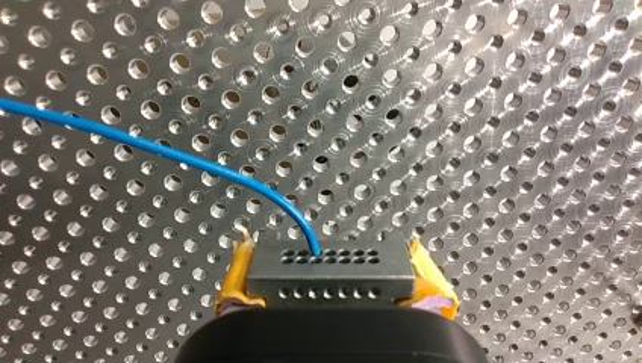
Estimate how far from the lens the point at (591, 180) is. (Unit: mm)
About 254 mm from the camera.
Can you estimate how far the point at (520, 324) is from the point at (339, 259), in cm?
I get 23.2 cm.
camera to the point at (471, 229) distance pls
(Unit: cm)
26.5 cm.
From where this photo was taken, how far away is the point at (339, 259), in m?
0.117 m from the camera.
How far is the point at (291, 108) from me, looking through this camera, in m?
0.231 m from the camera.
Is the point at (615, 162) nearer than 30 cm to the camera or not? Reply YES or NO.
YES.
